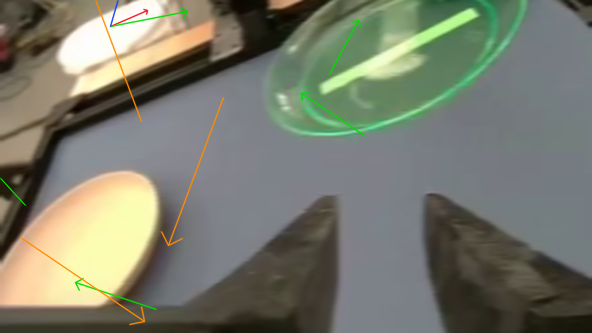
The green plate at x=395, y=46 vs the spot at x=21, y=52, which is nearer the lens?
The green plate at x=395, y=46.
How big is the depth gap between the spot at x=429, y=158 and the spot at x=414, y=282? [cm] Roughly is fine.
7 centimeters.
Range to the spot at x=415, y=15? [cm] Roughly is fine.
27 centimeters.
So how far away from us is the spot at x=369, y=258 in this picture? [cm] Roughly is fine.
37 centimeters.
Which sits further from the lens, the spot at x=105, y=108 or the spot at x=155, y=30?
The spot at x=155, y=30.
